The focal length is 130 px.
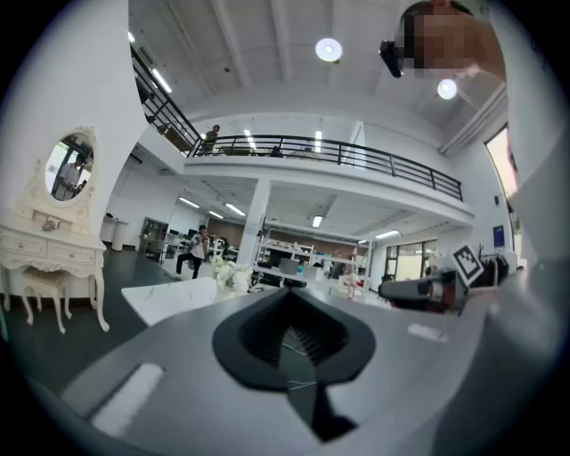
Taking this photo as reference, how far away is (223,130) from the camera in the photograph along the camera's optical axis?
614.7cm

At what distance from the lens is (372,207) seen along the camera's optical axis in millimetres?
3378

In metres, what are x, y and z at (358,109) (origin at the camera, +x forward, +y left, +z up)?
(2.913, -2.073, 3.316)

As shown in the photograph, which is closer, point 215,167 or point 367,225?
point 215,167

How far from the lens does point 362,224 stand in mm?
4774

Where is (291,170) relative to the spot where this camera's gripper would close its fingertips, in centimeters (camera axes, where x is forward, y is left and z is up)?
(246.1, -8.8, 110.6)

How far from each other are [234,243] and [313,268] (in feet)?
19.886

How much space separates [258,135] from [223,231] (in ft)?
19.362

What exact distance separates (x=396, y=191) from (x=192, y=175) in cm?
482.4

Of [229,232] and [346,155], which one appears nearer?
[346,155]

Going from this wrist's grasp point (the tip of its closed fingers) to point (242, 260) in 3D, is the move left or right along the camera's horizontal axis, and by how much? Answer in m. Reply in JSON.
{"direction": "left", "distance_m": 0.778}

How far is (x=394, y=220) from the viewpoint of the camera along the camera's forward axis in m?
3.352

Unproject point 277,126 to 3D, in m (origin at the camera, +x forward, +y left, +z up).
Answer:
(5.752, 0.462, 4.785)

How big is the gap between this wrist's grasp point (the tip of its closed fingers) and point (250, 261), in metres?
2.312

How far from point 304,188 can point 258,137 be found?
199.5 cm

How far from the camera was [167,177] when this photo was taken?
3.638 metres

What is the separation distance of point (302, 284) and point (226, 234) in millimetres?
5399

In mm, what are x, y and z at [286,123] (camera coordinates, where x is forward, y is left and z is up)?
(5534, 25, 4764)

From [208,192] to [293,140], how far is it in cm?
373.8

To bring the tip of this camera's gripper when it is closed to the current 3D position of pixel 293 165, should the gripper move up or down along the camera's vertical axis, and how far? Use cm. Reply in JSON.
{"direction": "up", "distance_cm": 119.1}

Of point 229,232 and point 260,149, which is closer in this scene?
point 260,149

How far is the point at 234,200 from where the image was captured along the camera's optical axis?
17.115ft

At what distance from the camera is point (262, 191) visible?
2.516 metres

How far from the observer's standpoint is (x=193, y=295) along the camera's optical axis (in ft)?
2.142

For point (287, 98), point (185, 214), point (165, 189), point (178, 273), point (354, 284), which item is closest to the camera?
point (354, 284)

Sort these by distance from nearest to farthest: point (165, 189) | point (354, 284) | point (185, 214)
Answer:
point (354, 284), point (165, 189), point (185, 214)

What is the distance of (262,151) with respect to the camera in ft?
10.881
